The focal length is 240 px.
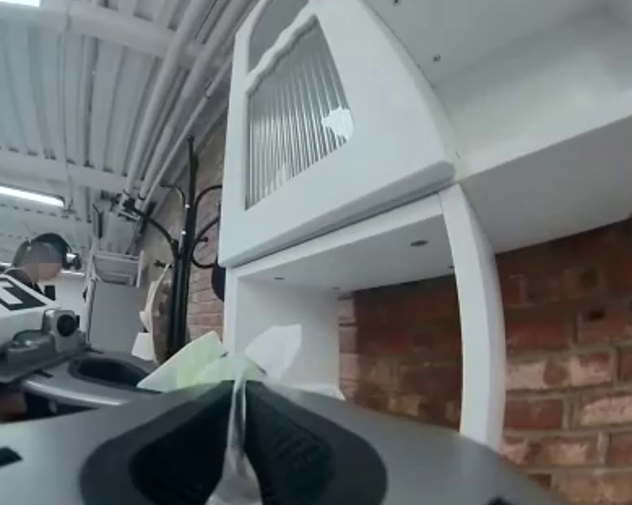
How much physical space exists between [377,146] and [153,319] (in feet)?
2.19

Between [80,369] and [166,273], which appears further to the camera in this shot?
[166,273]

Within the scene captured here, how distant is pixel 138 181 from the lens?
2.00 metres

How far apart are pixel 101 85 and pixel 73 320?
2331mm

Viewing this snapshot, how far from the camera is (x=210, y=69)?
1.17 m

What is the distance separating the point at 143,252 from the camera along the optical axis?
98.72 inches

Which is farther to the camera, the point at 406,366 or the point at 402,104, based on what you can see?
the point at 406,366

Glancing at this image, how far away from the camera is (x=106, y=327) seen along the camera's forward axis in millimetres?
1536

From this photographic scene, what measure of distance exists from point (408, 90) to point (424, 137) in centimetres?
4.5

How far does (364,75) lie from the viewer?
20.0 centimetres

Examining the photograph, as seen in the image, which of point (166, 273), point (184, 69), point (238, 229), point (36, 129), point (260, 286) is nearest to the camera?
point (238, 229)

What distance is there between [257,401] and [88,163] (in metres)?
3.43

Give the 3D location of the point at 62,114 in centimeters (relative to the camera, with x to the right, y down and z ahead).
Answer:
(-220.2, -136.5, 129.4)

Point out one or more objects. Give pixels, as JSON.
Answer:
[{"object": "pack", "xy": [241, 364]}]

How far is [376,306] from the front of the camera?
514mm

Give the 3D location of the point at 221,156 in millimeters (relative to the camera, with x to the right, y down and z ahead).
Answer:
(-509, -555, 1268)

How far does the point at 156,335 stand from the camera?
0.55m

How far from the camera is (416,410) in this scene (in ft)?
1.34
